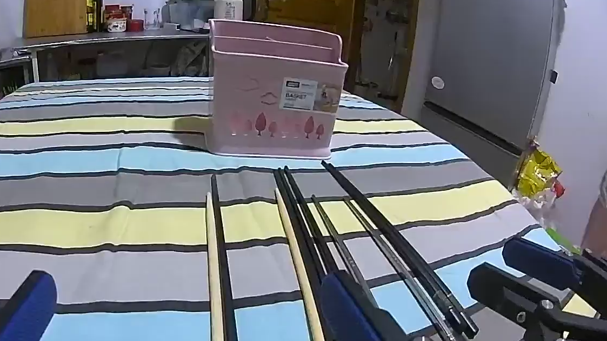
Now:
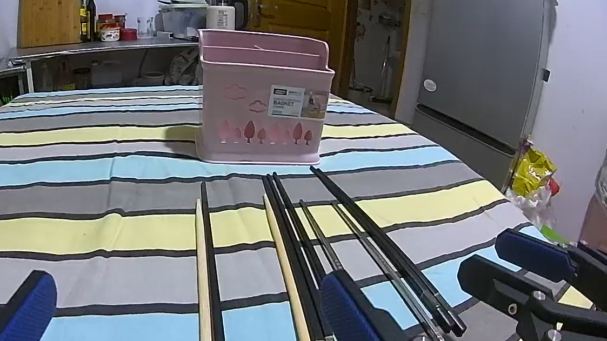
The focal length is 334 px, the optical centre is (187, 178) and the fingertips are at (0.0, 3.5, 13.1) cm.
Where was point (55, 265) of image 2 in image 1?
[60, 259]
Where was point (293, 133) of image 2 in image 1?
[304, 126]
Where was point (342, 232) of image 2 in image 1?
[355, 229]
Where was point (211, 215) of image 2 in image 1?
[222, 209]
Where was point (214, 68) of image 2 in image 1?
[226, 58]
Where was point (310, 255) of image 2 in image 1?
[323, 252]
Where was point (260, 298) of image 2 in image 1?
[273, 296]
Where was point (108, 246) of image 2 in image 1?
[116, 239]
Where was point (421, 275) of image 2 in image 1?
[434, 275]
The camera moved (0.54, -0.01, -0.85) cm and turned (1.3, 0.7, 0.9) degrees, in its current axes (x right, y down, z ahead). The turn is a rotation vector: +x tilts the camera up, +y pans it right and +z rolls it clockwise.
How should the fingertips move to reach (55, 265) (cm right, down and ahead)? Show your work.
In image 1: (60, 259)
Lens distortion: too large to triangulate
Estimated depth ≈ 21.7 cm
Right of the camera ≈ -9.3 cm
Down from the camera ≈ 6.1 cm
From the fingertips = (right, down, depth) - fingertips = (-9.3, 6.1, 21.7) - (0.0, 3.5, 13.1) = (-9.3, 2.6, 8.6) cm
Is that point where the fingertips would close? no
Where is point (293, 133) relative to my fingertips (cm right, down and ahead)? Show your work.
In image 1: (304, 126)
Lens distortion: small
Without the rotation = (304, 126) rotated by (-1.3, -0.7, -0.9) degrees = (298, 132)
Parallax in x = 298 - 293 = 5 px, too small to triangulate
Estimated depth ≈ 35.5 cm
Right of the camera ≈ 11.8 cm
Down from the camera ≈ -5.0 cm
From the fingertips = (right, down, depth) - fingertips = (11.8, -5.0, 35.5) - (0.0, 3.5, 13.1) = (11.8, -8.5, 22.4) cm
Is that point where the fingertips would close? no
